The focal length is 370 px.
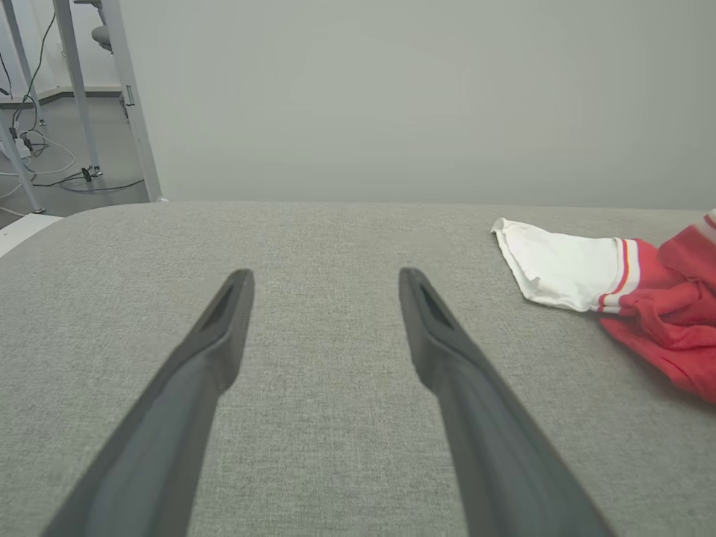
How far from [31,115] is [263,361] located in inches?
108.21

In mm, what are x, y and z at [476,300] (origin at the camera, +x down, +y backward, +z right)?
(25, -304, 93)

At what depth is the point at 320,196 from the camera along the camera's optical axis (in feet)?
2.30

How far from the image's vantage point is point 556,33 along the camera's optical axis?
0.56m

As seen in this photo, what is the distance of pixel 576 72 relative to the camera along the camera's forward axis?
1.964ft

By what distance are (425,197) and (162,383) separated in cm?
68.4

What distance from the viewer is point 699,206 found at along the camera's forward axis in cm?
75.7

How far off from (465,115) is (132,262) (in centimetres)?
55.9

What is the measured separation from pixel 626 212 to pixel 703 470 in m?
0.37

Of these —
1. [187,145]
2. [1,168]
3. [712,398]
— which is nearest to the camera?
[712,398]

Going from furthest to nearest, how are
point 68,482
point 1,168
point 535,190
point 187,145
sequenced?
point 1,168 > point 535,190 > point 187,145 > point 68,482

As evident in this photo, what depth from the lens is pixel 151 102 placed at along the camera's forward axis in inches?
22.84

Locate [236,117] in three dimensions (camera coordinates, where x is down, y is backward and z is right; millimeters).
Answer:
(-265, -605, -212)

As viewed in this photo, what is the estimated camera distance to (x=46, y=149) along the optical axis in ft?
5.20

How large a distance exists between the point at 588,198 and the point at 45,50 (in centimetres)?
322.1

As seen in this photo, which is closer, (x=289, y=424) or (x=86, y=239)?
(x=289, y=424)

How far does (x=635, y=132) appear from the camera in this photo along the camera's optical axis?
0.66 meters

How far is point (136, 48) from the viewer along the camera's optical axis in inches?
20.86

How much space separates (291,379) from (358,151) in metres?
0.51

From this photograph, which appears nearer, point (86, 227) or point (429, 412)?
point (429, 412)

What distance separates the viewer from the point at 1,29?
1.73 m

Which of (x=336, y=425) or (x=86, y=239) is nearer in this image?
(x=336, y=425)

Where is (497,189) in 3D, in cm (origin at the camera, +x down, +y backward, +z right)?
(-14.9, -71.0, 25.8)
